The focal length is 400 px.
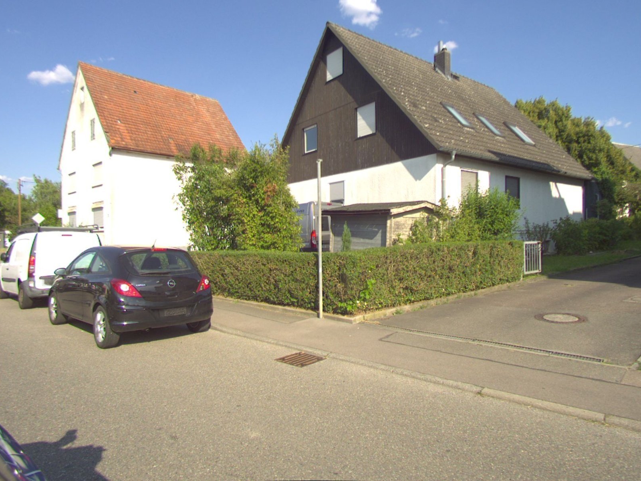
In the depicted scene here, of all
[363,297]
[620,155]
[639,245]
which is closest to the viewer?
[363,297]

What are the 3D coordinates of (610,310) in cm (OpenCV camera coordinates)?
(498, 116, 692)

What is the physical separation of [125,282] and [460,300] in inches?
252

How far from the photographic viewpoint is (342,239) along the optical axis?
477 inches

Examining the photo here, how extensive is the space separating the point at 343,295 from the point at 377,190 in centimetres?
858

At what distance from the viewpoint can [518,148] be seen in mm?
17334

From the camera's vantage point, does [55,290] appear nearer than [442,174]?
Yes

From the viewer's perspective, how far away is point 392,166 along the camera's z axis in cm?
1471

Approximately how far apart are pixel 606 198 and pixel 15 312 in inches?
991

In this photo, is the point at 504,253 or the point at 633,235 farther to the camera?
the point at 633,235

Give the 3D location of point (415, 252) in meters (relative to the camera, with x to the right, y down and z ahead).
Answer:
(1.86, 0.22, 7.85)

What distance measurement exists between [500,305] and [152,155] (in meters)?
23.0

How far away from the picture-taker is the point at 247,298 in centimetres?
896

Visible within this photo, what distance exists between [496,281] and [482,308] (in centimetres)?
238

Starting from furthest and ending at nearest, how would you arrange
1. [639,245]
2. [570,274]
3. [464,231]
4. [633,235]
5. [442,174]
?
[633,235] → [639,245] → [442,174] → [570,274] → [464,231]

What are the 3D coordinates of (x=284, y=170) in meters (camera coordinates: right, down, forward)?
(-0.94, -1.78, 10.47)

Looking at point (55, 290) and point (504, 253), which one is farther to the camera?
point (504, 253)

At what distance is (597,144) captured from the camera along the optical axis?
31.4 meters

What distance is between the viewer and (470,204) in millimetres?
12277

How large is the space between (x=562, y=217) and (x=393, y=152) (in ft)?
33.1

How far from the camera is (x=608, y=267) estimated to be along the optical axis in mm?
13420

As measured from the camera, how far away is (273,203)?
9.54 meters

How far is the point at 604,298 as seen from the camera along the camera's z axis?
25.5 feet
